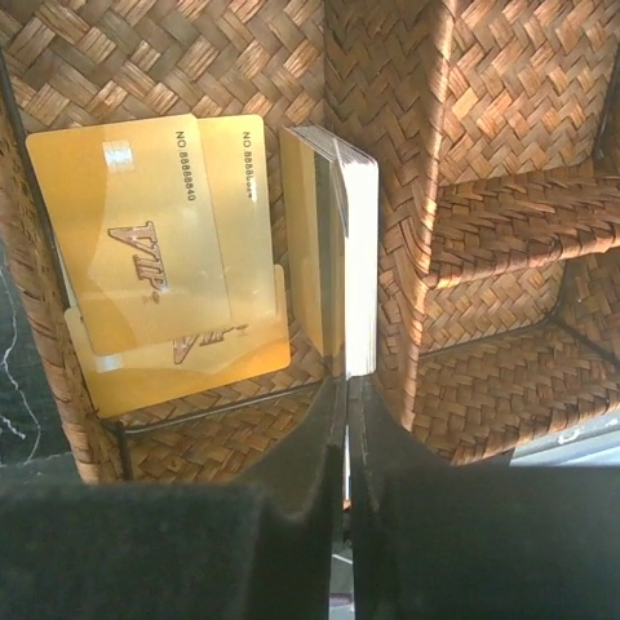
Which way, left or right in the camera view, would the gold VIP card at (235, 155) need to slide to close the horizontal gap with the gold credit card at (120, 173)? left
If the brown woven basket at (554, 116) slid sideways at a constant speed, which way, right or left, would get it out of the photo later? left
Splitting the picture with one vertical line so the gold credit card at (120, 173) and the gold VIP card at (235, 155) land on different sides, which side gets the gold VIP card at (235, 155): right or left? right
